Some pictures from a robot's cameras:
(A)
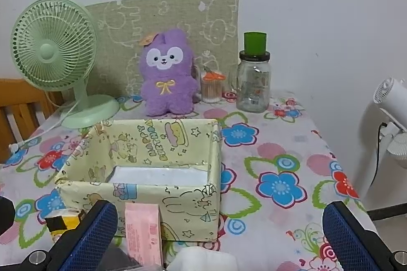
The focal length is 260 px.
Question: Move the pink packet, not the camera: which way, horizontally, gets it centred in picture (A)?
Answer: Right

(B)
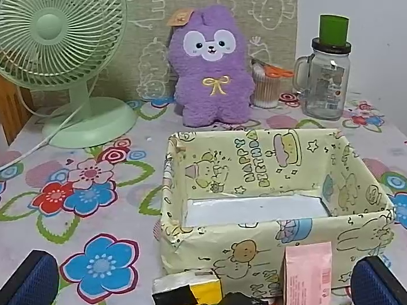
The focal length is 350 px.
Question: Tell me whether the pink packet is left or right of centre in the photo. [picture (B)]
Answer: Right

